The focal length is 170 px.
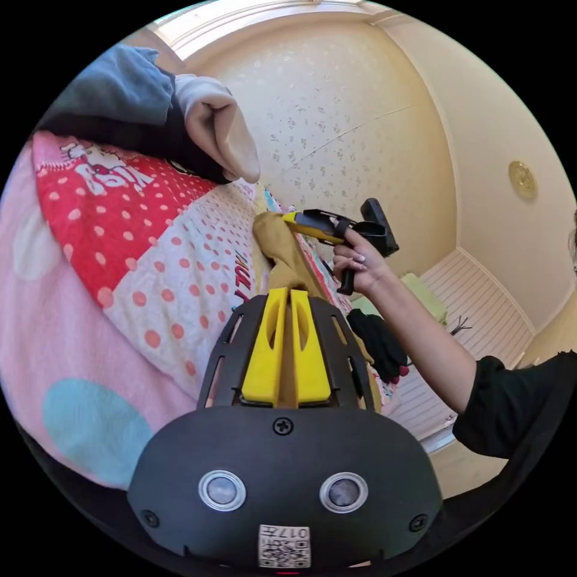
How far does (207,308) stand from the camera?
0.386ft

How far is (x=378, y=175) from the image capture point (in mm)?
1467

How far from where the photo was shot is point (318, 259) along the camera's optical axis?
162.8 cm

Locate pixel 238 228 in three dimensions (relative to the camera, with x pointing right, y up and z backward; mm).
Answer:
(-96, 122, -287)

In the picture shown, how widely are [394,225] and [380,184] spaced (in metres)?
0.620

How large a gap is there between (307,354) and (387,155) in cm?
223.6

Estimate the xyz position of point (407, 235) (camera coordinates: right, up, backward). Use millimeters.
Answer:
(1707, 868, -2063)

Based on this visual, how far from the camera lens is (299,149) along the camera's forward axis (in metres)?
1.234

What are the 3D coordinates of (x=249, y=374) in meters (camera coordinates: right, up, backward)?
(-0.019, -0.034, -0.068)

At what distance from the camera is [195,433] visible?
0.040 metres

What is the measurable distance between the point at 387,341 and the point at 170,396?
90.4 cm

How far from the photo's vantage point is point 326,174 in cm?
143.1

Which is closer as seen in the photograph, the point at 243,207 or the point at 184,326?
the point at 184,326

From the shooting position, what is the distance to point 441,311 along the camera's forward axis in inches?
75.86

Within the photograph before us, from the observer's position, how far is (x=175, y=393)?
0.067 meters

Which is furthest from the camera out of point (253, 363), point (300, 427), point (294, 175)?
point (294, 175)

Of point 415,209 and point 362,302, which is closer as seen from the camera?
point 415,209

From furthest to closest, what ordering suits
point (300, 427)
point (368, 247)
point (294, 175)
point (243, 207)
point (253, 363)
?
1. point (294, 175)
2. point (243, 207)
3. point (368, 247)
4. point (253, 363)
5. point (300, 427)

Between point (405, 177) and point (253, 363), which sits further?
point (405, 177)

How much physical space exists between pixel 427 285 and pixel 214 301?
137.09 inches

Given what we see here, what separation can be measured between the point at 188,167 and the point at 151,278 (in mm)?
332

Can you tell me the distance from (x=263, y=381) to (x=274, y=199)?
172.6 cm

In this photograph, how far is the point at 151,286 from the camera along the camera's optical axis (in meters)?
0.082
